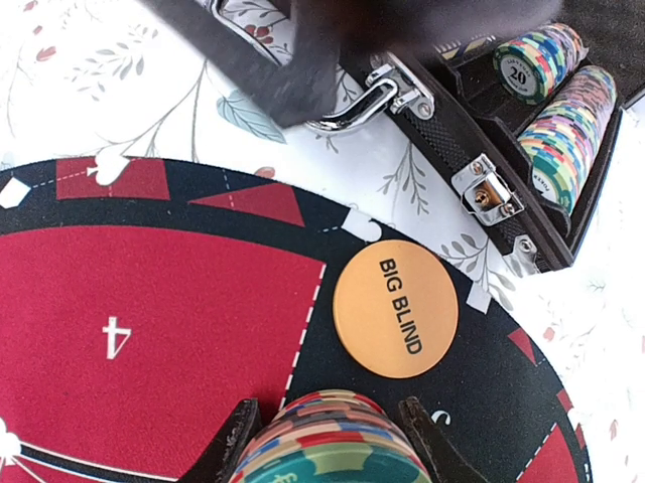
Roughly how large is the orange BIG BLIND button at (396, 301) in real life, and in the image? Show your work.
True size ≈ 4.8 cm
Endpoints: (396, 240), (396, 377)
Size in pixels = 377 − 240 = 137 px
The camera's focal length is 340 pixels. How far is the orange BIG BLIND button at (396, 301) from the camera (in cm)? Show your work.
Depth = focal length × true size / size in pixels = 340 × 4.8 / 137 = 11.9 cm
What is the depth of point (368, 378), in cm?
10.7
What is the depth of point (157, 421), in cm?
8.5
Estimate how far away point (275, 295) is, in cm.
10.8
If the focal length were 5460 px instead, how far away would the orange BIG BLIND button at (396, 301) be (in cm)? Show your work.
Depth = focal length × true size / size in pixels = 5460 × 4.8 / 137 = 191.3 cm
